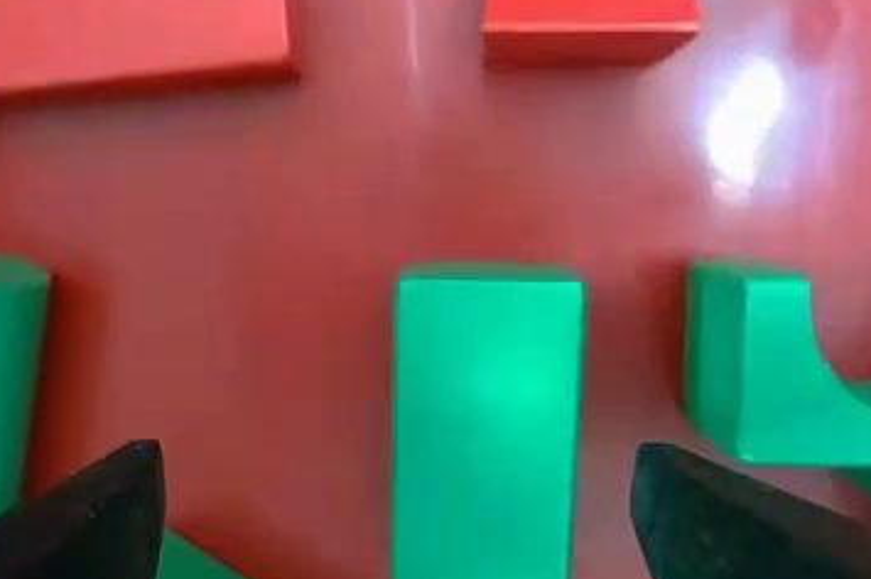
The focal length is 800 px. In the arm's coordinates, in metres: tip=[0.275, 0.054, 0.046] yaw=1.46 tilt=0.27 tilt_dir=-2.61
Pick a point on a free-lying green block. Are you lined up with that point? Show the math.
Free-lying green block: pixel (484, 479)
Where the gripper would land: (410, 443)
Gap right in the picture ≈ 0.013 m
Gap up in the picture ≈ -0.006 m
Picture right, in the arm's axes = (cos(yaw), sin(yaw)) = (cos(1.46), sin(1.46)) = (0.111, 0.994)
Picture up, in the arm's axes = (-sin(yaw), cos(yaw)) = (-0.994, 0.111)
Move = gap right · picture right + gap up · picture up = 0.013 · (0.111, 0.994) + (-0.006) · (-0.994, 0.111) = (0.007, 0.012) m
Goal = tip + move = (0.275, 0.054) + (0.007, 0.012) = (0.282, 0.066) m
Distance to move = √(0.007² + 0.012²) = 0.014 m
Lined up (within 0.02 m)? 0.014 < 0.02, so yes
